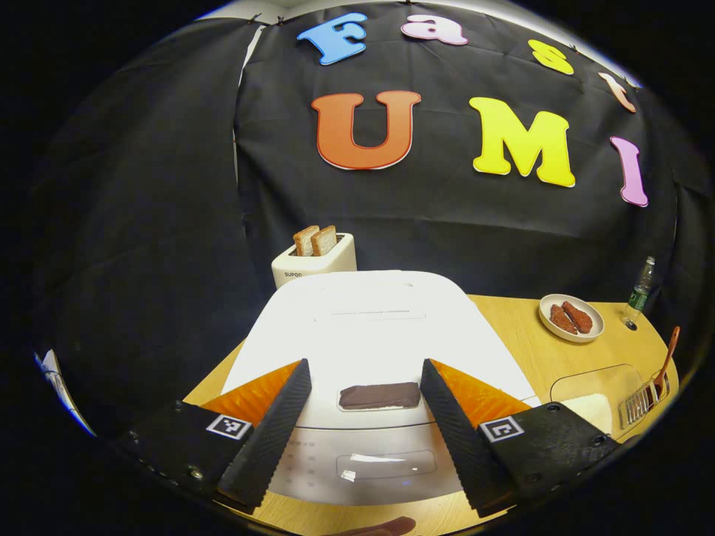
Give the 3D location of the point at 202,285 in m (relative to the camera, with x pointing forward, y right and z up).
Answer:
(0.577, -0.446, -0.054)

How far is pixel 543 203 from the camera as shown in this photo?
46.9 cm

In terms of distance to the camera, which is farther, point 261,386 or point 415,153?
point 415,153

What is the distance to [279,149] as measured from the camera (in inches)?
22.37

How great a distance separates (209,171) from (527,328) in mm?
898

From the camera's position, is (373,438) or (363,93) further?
(363,93)

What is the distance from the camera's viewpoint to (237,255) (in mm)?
655

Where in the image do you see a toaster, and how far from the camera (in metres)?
(313, 262), 0.392 metres

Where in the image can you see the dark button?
(379, 395)

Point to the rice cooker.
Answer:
[371, 327]

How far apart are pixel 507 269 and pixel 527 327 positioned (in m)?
0.236

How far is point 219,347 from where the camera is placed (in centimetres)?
63.3

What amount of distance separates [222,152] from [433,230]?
652 mm

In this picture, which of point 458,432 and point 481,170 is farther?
point 481,170

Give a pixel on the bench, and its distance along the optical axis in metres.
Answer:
(520, 335), 0.367 metres

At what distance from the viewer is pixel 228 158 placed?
0.549 metres

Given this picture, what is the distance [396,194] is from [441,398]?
1.801 ft

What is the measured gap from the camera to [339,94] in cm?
48.8

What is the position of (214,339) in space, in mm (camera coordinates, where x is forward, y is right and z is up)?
(619, -454, -248)

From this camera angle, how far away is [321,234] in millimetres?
438

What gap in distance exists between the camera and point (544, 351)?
0.309 metres
